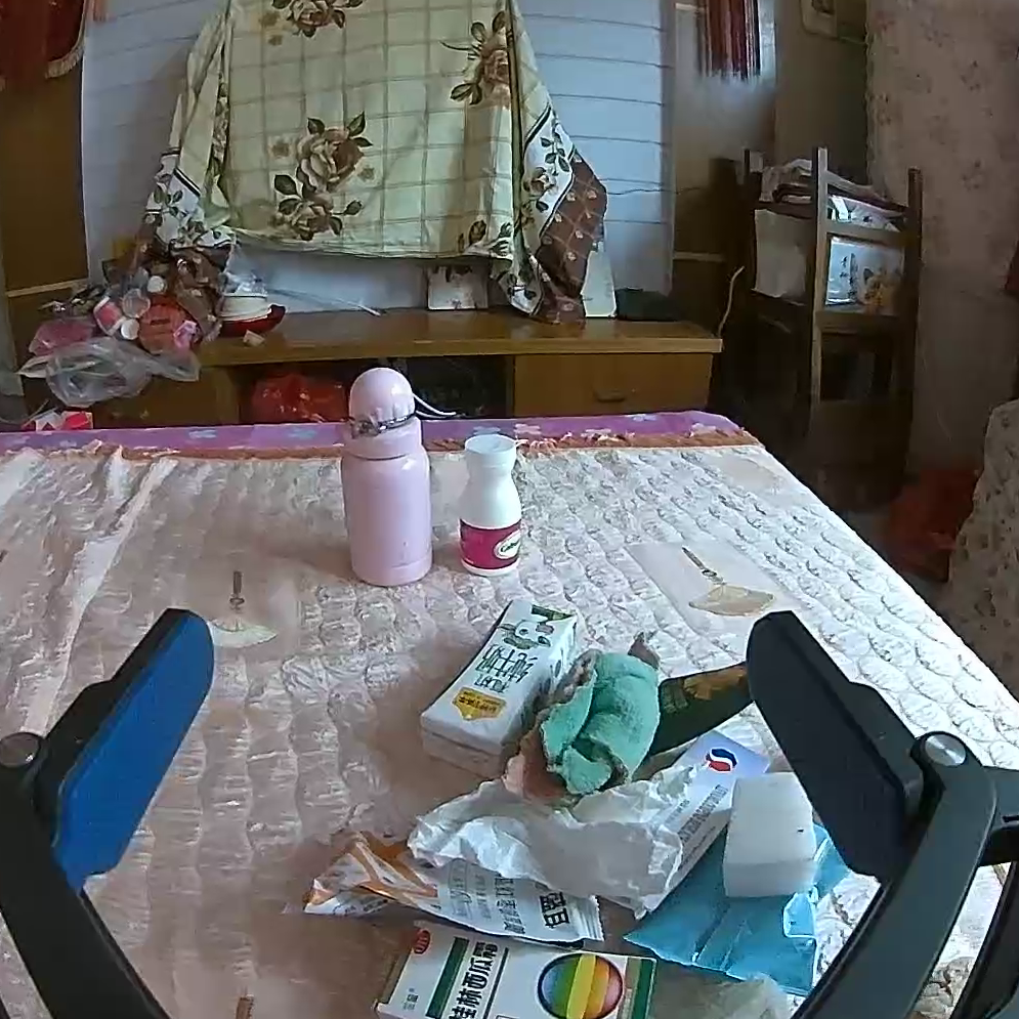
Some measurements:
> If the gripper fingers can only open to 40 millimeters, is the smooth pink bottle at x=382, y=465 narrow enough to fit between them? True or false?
false
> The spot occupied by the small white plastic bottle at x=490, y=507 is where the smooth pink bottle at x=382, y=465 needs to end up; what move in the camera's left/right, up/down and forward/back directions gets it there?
78 millimeters right; 34 millimeters down; 33 millimeters forward
